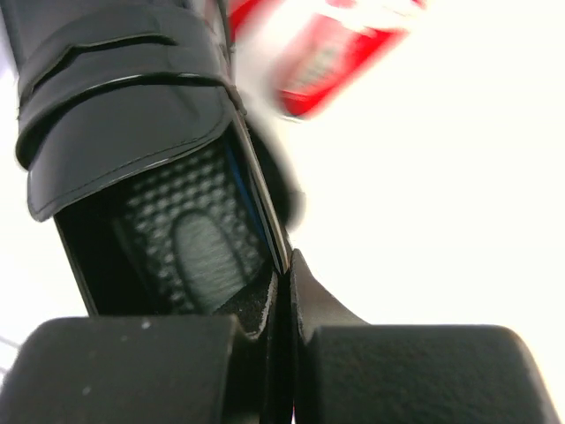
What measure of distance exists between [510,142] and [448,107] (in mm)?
92

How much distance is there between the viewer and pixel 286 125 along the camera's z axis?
387 mm

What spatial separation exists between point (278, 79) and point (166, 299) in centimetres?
23.2

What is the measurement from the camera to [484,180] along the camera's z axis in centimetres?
41.8

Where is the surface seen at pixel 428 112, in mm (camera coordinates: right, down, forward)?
(167, -119, 406)

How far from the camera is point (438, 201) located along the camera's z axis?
41.3 centimetres

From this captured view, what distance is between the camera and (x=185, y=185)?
0.174m

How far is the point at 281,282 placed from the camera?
0.106m

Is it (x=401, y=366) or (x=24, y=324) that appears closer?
(x=401, y=366)

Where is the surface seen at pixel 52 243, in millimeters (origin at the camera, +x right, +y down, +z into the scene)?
(-250, 32, 365)

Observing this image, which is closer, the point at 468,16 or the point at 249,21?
the point at 249,21

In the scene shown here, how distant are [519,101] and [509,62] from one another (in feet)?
0.158

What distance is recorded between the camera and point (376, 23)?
338 mm

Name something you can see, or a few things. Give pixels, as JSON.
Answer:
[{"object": "black dress shoe", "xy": [124, 115]}]

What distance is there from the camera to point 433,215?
1.354 feet

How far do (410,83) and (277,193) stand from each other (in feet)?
0.742

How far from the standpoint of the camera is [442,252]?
0.417 metres

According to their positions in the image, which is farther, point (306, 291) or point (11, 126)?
point (11, 126)
